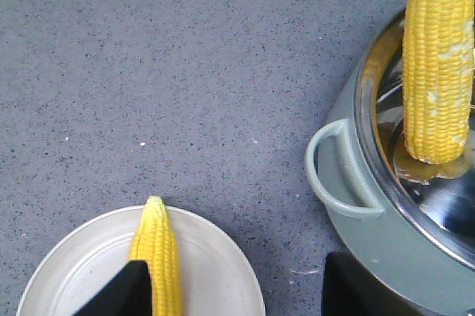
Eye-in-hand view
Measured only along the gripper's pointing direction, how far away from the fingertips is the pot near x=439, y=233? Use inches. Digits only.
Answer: 5.4
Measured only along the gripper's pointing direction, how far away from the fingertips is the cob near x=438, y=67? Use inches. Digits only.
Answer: 8.3
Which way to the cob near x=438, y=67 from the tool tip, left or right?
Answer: right
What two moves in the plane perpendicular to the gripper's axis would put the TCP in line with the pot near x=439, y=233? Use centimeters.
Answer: right 12.8, down 6.1
